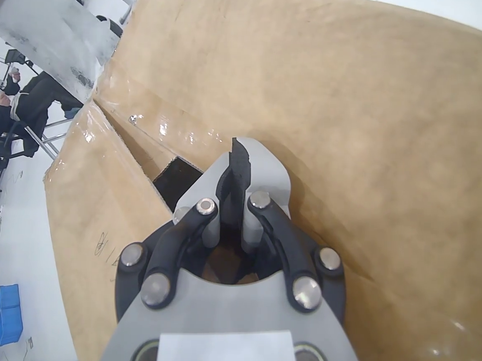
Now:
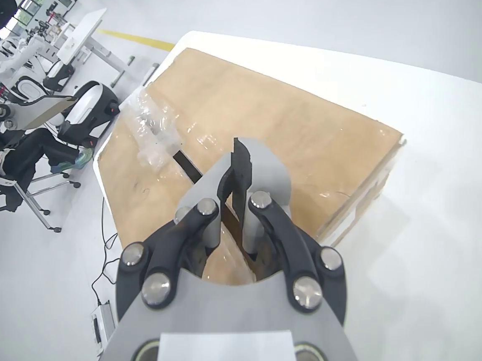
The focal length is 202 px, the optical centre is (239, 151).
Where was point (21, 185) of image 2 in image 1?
[35, 131]
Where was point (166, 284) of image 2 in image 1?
on the gripper
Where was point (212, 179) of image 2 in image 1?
moved
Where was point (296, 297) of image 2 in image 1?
on the gripper
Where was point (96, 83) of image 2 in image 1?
[103, 18]
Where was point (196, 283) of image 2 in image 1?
on the gripper
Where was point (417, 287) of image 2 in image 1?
out of view
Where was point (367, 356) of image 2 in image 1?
out of view
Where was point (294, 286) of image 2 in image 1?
on the gripper
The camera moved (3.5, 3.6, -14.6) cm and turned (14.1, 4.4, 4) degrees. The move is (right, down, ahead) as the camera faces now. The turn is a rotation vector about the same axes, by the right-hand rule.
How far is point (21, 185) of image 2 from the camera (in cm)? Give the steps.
Match in image 1: (35, 131)
Lens distortion: too large to triangulate
Depth by eye ≈ 154.0 cm
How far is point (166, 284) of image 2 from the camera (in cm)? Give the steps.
Match in image 1: it moves with the camera, so can't triangulate
Depth by eye ≈ 5.7 cm
